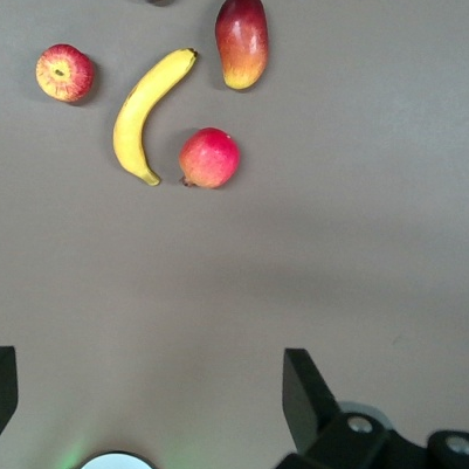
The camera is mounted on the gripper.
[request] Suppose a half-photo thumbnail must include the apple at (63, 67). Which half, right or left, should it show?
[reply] Left.
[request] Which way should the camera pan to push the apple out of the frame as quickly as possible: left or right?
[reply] Right.
